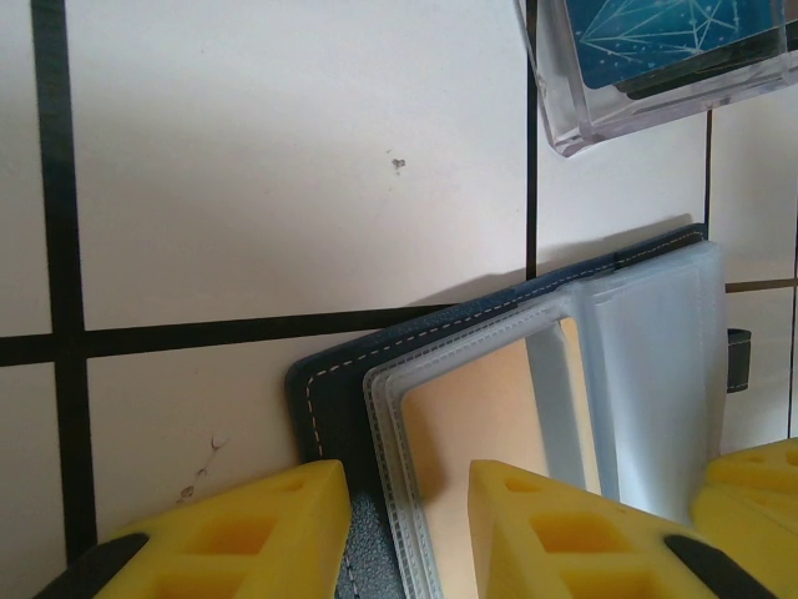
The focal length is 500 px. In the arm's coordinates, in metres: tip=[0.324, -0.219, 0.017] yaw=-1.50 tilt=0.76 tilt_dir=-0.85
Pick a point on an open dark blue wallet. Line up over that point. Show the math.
Open dark blue wallet: at (327, 399)
Going straight down, the gripper lands at: (399, 479)
Offset right in the image ≈ -0.013 m
Offset up in the image ≈ 0.017 m
Image right, in the arm's axes = (cos(yaw), sin(yaw)) = (cos(-1.50), sin(-1.50)) = (0.071, -0.997)
Image up, in the arm's axes = (-sin(yaw), cos(yaw)) = (0.997, 0.071)
Move = offset right × image right + offset up × image up = -0.013 × (0.071, -0.997) + 0.017 × (0.997, 0.071) = (0.016, 0.014) m
Goal = tip + move = (0.324, -0.219) + (0.016, 0.014) = (0.340, -0.205) m
Distance to move = √(0.016² + 0.014²) = 0.021 m
Lined up already (within 0.02 m)? 0.021 ≥ 0.02, so no
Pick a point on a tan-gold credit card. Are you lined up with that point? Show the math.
Tan-gold credit card: at (480, 412)
Going straight down, the gripper lands at: (399, 479)
Offset right in the image ≈ 0.022 m
Offset up in the image ≈ 0.010 m
Image right, in the arm's axes = (cos(yaw), sin(yaw)) = (cos(-1.50), sin(-1.50)) = (0.071, -0.997)
Image up, in the arm's axes = (-sin(yaw), cos(yaw)) = (0.997, 0.071)
Move = offset right × image right + offset up × image up = 0.022 × (0.071, -0.997) + 0.010 × (0.997, 0.071) = (0.012, -0.021) m
Goal = tip + move = (0.324, -0.219) + (0.012, -0.021) = (0.336, -0.240) m
Distance to move = √(0.012² + (-0.021)²) = 0.024 m
Lined up (within 0.02 m)? 0.024 ≥ 0.02, so no
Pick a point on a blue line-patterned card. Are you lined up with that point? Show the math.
Blue line-patterned card: at (661, 38)
Going straight down, the gripper lands at: (399, 479)
Offset right in the image ≈ 0.059 m
Offset up in the image ≈ 0.094 m
Image right, in the arm's axes = (cos(yaw), sin(yaw)) = (cos(-1.50), sin(-1.50)) = (0.071, -0.997)
Image up, in the arm's axes = (-sin(yaw), cos(yaw)) = (0.997, 0.071)
Move = offset right × image right + offset up × image up = 0.059 × (0.071, -0.997) + 0.094 × (0.997, 0.071) = (0.098, -0.052) m
Goal = tip + move = (0.324, -0.219) + (0.098, -0.052) = (0.422, -0.271) m
Distance to move = √(0.098² + (-0.052)²) = 0.111 m
Lined up (within 0.02 m)? 0.111 ≥ 0.02, so no
